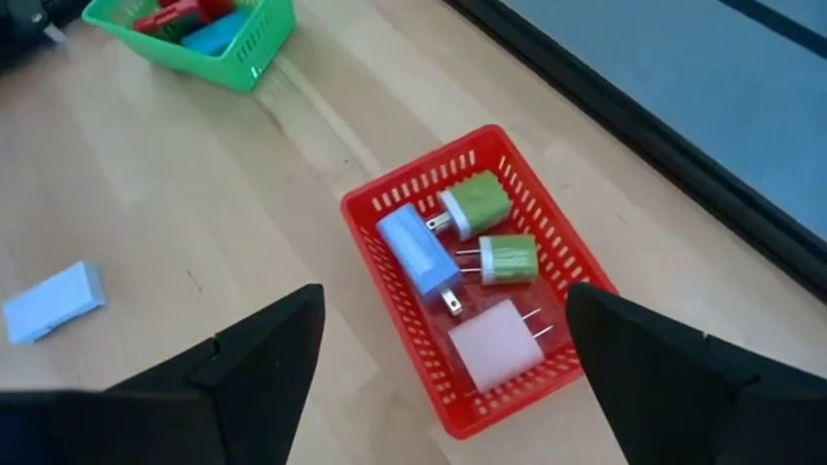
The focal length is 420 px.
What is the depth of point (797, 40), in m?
1.217
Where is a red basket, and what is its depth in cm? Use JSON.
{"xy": [469, 411], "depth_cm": 23.2}
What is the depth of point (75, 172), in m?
0.366
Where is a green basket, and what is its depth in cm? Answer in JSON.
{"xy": [234, 70], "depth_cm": 34.2}
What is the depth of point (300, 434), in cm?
26.9
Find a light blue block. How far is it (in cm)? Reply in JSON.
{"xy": [67, 296], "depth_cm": 30.7}
